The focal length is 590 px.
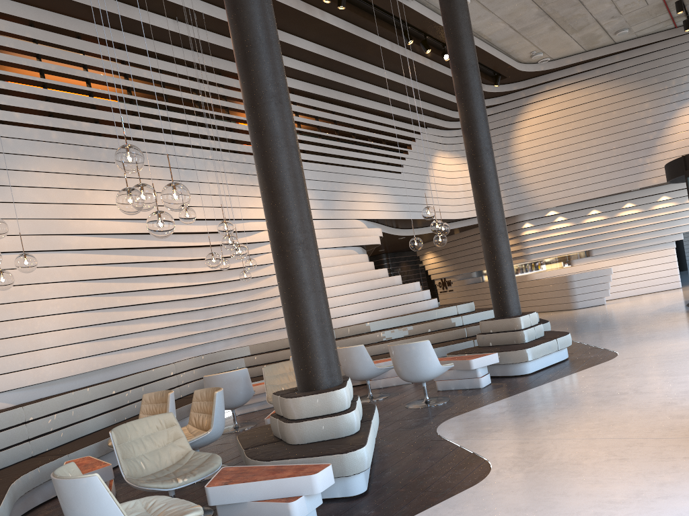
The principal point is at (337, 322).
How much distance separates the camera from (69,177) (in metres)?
6.98

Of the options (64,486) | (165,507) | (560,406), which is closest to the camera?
(64,486)

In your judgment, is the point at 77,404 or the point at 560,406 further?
the point at 77,404

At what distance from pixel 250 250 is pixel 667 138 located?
10.8 meters

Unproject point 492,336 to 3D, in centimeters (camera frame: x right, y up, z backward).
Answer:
(214, -21, -821)

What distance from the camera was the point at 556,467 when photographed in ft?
13.1

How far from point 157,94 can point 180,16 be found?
1.08 m

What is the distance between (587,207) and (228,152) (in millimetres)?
10336

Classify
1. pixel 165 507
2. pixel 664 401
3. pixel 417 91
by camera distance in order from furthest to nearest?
pixel 417 91 → pixel 664 401 → pixel 165 507

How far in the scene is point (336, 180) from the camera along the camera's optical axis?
11352 mm

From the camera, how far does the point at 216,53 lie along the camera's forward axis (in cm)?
903

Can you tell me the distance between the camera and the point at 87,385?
713 cm

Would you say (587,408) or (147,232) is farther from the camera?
(147,232)

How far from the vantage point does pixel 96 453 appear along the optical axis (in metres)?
6.23

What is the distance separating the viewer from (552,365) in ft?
25.9

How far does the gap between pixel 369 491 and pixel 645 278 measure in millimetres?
14420

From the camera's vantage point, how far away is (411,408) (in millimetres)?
6805

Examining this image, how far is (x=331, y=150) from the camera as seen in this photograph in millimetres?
11359

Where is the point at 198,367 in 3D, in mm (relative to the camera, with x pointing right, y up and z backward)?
(-2179, -720, -9315)

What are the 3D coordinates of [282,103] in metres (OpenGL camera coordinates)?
(-0.43, 1.70, -4.62)

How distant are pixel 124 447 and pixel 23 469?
72.5 inches

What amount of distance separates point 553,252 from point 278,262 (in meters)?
13.2

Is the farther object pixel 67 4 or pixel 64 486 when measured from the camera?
pixel 67 4
